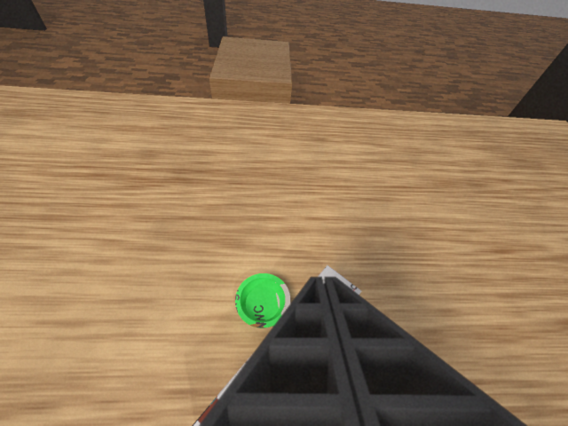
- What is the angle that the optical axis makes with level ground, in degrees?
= 52
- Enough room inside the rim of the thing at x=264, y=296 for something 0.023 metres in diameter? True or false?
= true
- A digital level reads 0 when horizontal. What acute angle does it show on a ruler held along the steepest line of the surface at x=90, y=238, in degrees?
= 0
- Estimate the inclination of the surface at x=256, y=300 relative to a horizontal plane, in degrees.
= 0
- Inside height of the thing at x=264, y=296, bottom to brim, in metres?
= 0.011
